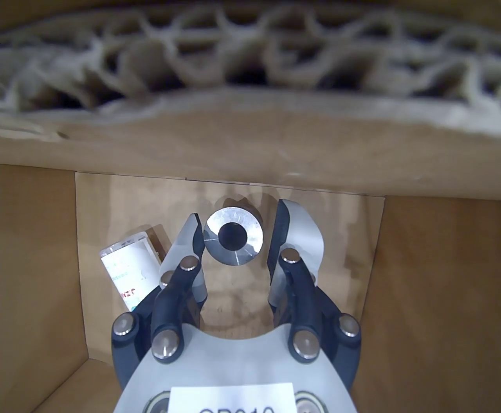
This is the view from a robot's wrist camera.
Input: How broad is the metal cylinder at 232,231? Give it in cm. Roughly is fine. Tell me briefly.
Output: About 4 centimeters, judging by the image.
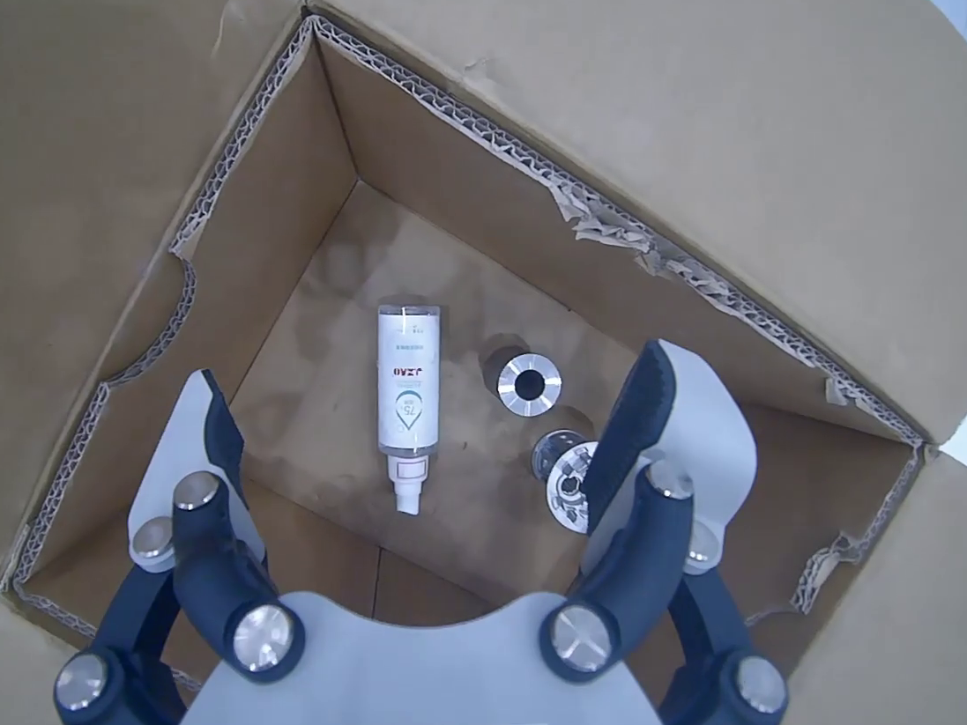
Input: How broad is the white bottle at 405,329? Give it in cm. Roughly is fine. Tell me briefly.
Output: About 4 centimeters, judging by the image.
